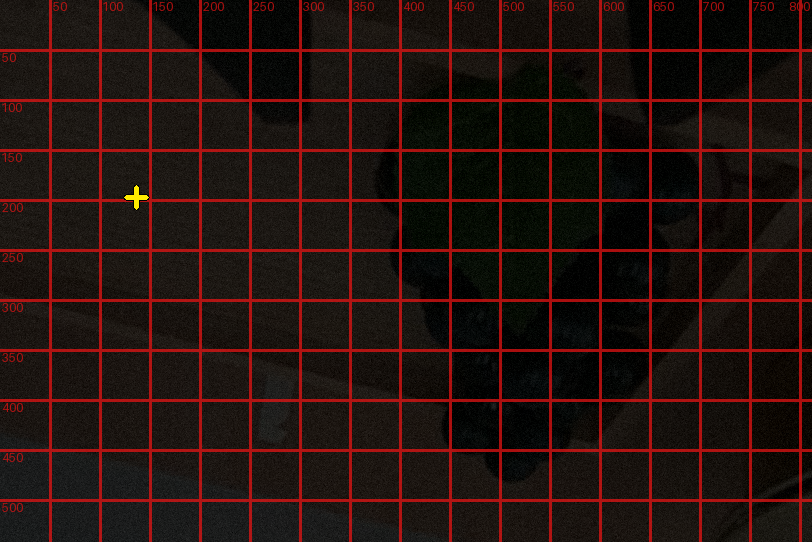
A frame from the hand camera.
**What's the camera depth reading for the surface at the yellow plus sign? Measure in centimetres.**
It's 30.5 cm away.

